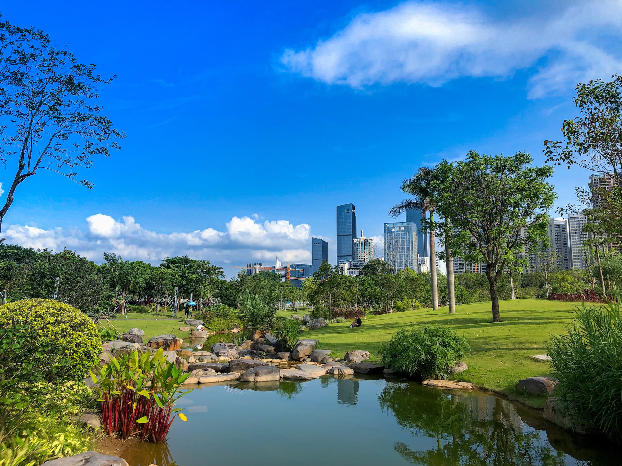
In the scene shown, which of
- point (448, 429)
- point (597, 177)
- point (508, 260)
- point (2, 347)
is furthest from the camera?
point (508, 260)

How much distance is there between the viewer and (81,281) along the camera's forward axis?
653 inches

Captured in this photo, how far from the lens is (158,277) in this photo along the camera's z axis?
4609 centimetres

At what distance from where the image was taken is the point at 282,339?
64.4ft

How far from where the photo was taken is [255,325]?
27062 millimetres

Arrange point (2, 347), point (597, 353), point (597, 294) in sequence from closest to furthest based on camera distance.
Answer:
point (2, 347), point (597, 353), point (597, 294)

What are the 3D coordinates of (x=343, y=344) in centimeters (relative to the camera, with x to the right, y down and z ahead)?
(151, 516, 1758)

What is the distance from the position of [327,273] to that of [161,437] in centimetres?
2763

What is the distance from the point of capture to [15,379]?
4375 millimetres

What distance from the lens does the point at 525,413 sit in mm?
8016

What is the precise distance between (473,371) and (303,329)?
17961 mm

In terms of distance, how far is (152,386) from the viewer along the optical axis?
6.46m

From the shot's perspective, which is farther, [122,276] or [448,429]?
[122,276]

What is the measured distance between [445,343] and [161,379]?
25.9ft

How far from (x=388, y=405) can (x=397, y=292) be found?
27536 mm

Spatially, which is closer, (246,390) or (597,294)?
(246,390)

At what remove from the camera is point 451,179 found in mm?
19125

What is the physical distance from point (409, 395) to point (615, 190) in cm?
979

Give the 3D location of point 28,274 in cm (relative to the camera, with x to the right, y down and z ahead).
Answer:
(-1515, 225, 2034)

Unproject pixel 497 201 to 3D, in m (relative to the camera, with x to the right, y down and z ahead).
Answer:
(8.96, -1.52, 18.23)

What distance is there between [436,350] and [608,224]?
9514mm

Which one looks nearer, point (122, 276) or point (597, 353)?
point (597, 353)

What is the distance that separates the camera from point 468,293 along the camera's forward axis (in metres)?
51.4
